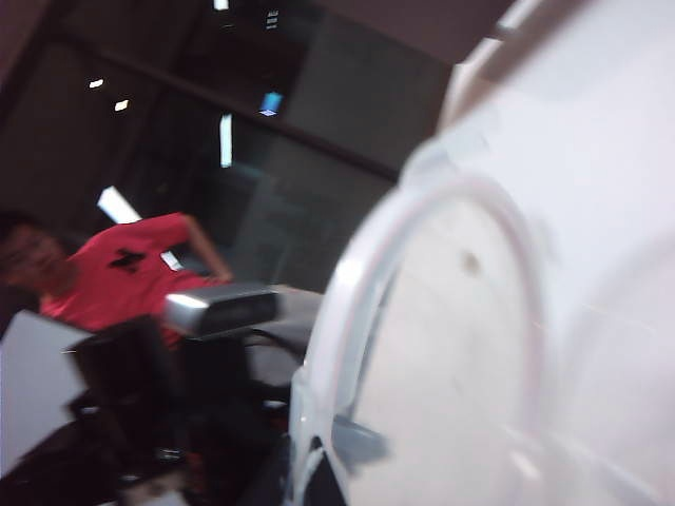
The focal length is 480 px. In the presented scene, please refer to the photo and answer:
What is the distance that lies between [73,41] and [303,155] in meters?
1.412

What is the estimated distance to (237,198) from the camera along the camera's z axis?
3108 millimetres

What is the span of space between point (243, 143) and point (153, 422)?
116.17 inches

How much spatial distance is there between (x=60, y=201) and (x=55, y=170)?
0.666 ft

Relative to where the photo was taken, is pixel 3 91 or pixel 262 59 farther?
pixel 262 59

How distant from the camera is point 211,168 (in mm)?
3125

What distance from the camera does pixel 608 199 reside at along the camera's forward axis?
1.165 ft

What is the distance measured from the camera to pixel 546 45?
559 millimetres

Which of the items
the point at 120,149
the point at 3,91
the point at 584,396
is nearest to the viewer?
the point at 584,396

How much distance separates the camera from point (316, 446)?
0.090 meters

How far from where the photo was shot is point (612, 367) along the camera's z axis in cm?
29.5

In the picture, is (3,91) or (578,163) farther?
(3,91)

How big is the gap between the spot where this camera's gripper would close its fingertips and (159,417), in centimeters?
27.1

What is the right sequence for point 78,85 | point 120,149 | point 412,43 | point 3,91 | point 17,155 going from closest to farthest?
point 412,43, point 3,91, point 17,155, point 78,85, point 120,149

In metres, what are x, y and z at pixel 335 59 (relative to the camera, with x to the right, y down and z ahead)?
(-0.049, -1.235, 3.093)

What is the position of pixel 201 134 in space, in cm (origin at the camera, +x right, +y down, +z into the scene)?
(-92.4, -76.5, 314.0)

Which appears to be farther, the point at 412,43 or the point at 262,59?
the point at 262,59

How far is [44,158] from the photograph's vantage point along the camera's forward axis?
2700mm

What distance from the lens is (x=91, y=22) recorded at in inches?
108.87

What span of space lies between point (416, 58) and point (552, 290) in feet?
10.092

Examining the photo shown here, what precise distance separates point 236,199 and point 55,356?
192.2 centimetres

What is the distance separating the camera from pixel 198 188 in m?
3.115

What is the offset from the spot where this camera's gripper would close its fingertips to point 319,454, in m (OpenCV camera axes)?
(0.004, 0.000, -0.008)

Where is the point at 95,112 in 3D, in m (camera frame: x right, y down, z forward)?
(-1.551, -0.872, 3.015)

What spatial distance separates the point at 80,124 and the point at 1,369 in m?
2.081

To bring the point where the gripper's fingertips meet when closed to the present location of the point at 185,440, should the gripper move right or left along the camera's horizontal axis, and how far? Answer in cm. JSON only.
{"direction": "left", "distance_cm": 7.6}

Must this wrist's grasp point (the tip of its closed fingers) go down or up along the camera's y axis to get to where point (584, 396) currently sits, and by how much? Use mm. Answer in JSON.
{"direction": "down", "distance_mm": 56}
